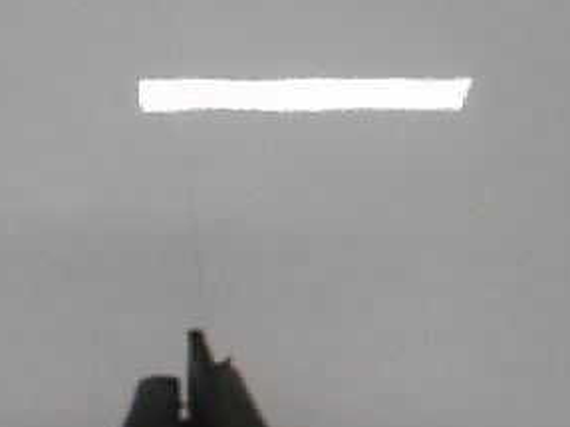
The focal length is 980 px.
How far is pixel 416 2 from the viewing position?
1.038 ft

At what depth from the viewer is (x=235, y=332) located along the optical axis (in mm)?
318

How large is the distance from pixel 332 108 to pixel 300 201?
0.103ft

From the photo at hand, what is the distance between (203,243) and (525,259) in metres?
0.10

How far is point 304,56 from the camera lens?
0.31 m

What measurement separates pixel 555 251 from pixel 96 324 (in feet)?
0.49

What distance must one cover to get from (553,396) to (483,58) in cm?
11.1

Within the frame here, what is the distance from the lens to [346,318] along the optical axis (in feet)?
1.05

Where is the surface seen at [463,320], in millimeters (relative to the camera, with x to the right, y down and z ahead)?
(57, 34, 324)

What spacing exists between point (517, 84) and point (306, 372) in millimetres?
114

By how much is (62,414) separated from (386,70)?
0.502ft

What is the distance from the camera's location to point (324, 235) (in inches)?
12.49

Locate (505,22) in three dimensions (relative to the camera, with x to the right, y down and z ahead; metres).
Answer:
(0.069, -0.061, 0.318)

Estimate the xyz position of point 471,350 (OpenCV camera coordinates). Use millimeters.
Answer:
(59, 44, 326)

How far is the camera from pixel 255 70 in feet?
1.03

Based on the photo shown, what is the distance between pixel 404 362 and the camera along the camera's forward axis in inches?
12.76

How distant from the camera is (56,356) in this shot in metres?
0.32

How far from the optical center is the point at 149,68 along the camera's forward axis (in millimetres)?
311
